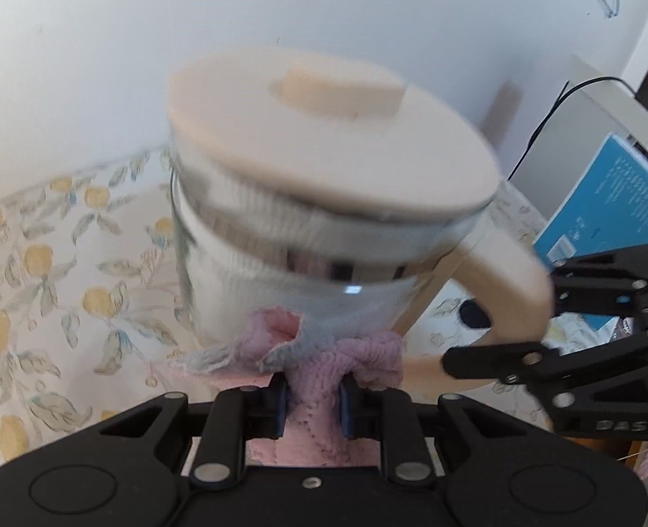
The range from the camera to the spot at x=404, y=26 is 42.6 cm.
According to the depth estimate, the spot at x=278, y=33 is 34.8 cm from the camera.
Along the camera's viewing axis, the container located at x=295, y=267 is 11.2 cm out.
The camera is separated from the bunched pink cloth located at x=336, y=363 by 12.4 cm.
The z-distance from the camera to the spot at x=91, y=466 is 4.7 cm.
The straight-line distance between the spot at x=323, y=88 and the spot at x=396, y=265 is 7.0 cm.
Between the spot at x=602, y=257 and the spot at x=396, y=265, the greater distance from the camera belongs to the spot at x=602, y=257.
